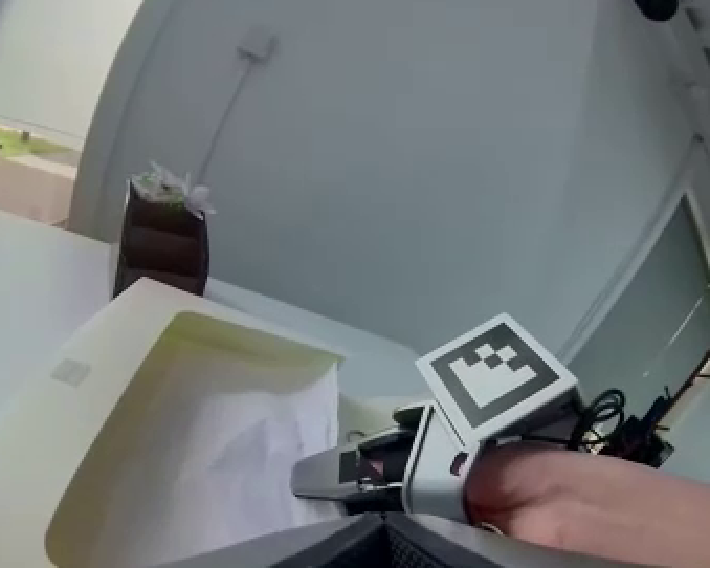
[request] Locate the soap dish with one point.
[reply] I can't find the soap dish in this picture.
